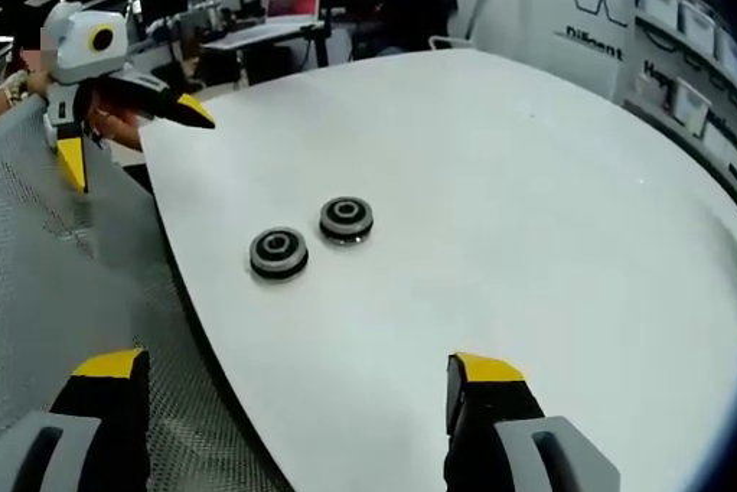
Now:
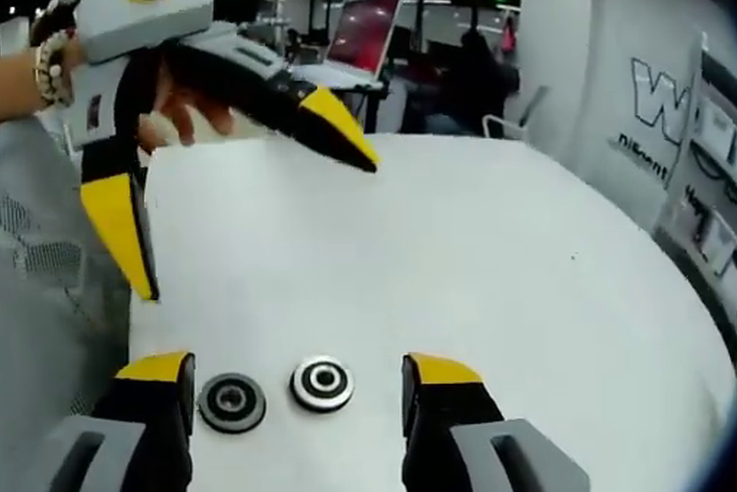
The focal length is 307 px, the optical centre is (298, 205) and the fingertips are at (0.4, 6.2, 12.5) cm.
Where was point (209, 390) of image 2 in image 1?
[256, 244]
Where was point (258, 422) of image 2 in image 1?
[304, 258]
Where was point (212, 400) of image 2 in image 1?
[261, 248]
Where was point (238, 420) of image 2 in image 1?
[287, 259]
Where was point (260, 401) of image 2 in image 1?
[301, 241]
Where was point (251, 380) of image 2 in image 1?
[288, 228]
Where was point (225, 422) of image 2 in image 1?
[274, 262]
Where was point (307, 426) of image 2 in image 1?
[345, 252]
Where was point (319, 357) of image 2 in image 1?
[335, 195]
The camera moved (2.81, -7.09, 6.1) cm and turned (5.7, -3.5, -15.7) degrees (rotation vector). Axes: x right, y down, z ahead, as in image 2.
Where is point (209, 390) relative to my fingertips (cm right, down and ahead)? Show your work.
In image 1: (256, 244)
Lens distortion: too large to triangulate
Depth by eye ≈ 16.0 cm
Right of the camera ≈ -5.5 cm
Down from the camera ≈ 11.4 cm
Offset = (right, down, depth) - fingertips = (-5.5, 11.4, 16.0) - (0.4, 6.2, 12.5) = (-5.9, 5.2, 3.5) cm
Is that point where the fingertips would close? no
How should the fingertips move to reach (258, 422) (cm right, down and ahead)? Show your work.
In image 1: (304, 258)
Lens distortion: too large to triangulate
Depth by eye ≈ 15.3 cm
Right of the camera ≈ -2.5 cm
Down from the camera ≈ 13.2 cm
Offset = (right, down, depth) - fingertips = (-2.5, 13.2, 15.3) - (0.4, 6.2, 12.5) = (-2.9, 7.0, 2.8) cm
Is that point where the fingertips would close? no
